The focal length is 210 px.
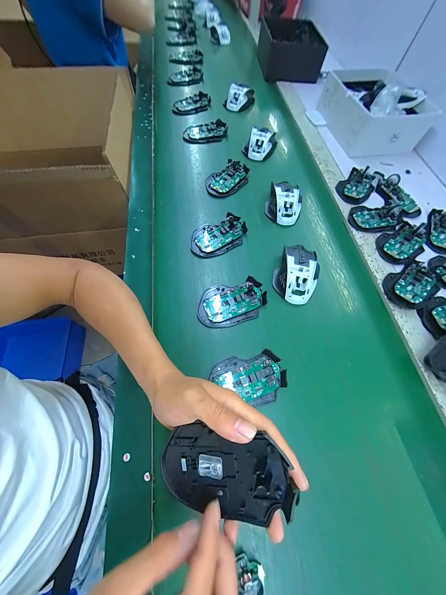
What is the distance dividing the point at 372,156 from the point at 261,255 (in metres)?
0.458

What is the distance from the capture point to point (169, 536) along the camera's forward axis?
15.7 centimetres

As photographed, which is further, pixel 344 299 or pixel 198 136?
pixel 198 136

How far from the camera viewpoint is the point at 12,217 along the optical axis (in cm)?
43.7

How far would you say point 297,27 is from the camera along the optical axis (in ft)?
2.504

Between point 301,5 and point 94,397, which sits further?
point 301,5

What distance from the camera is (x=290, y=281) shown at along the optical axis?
35.0cm

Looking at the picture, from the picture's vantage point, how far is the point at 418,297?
0.358 meters

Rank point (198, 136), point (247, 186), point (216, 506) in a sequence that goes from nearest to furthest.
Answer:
point (216, 506), point (247, 186), point (198, 136)

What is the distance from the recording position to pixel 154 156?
51.7 cm

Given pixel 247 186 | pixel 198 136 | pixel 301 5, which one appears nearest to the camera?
pixel 247 186

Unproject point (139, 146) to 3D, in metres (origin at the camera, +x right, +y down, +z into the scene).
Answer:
(-0.210, -0.381, 0.524)

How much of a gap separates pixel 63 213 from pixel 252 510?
0.582 metres

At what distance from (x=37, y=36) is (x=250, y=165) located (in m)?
0.843

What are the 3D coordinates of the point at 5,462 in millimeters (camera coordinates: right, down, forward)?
(-250, 189, 238)

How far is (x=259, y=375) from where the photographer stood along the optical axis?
11.69 inches

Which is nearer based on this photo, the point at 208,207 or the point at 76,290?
the point at 76,290

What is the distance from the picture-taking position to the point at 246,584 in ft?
0.686

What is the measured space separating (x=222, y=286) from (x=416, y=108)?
2.294 feet

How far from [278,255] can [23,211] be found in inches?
20.93

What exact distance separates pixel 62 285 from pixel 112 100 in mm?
696

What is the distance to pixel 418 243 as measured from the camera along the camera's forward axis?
41.4 cm

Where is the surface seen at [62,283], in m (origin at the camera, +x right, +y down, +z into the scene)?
(-0.209, -0.018, 0.271)
